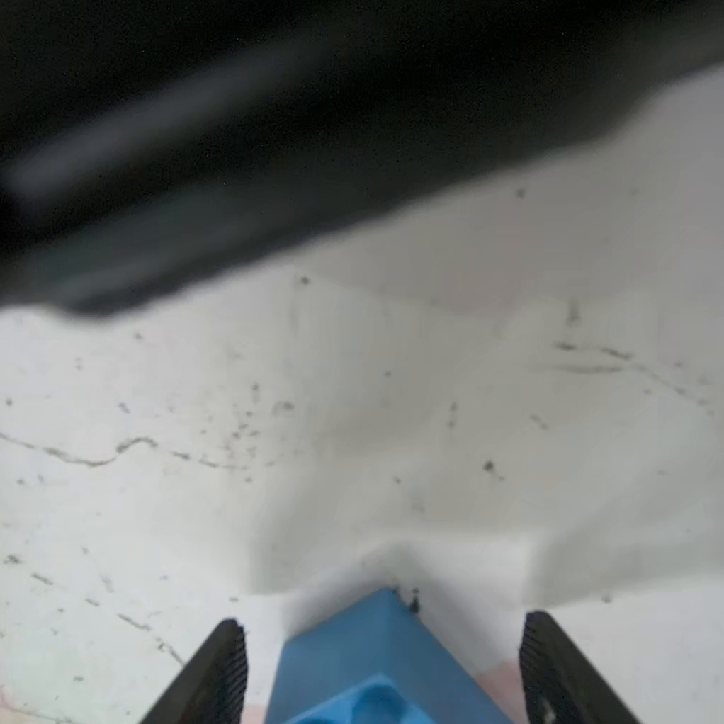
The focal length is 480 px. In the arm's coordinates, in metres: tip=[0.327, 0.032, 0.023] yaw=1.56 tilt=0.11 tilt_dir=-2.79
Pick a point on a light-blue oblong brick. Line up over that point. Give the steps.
Light-blue oblong brick: at (368, 688)
Spot straight below the gripper: (382, 642)
Offset right in the image ≈ -0.002 m
Offset up in the image ≈ -0.002 m
Image right, in the arm's axes = (cos(yaw), sin(yaw)) = (cos(1.56), sin(1.56)) = (0.011, 1.000)
Image up, in the arm's axes = (-sin(yaw), cos(yaw)) = (-1.000, 0.011)
Move = offset right × image right + offset up × image up = -0.002 × (0.011, 1.000) + (-0.002) × (-1.000, 0.011) = (0.002, -0.002) m
Goal = tip + move = (0.327, 0.032) + (0.002, -0.002) = (0.329, 0.030) m
Length of the move = √(0.002² + (-0.002)²) = 0.003 m
Lined up to begin with (within 0.02 m)? 0.003 < 0.02, so yes
